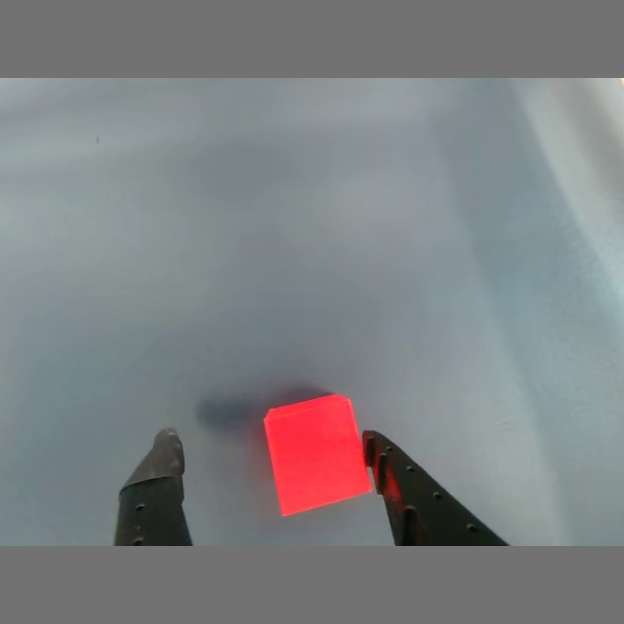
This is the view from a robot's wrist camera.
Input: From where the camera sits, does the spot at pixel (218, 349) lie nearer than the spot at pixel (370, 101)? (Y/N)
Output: Y
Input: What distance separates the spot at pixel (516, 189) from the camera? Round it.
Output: 19 cm
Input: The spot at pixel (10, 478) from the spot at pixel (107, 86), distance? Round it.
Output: 22 cm
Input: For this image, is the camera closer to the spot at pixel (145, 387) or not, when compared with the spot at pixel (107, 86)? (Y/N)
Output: Y
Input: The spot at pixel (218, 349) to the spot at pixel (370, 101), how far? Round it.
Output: 18 cm
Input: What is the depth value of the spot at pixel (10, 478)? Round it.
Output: 13 cm
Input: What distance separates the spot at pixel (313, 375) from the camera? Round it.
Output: 16 cm
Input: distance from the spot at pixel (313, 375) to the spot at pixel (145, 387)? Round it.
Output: 9 cm
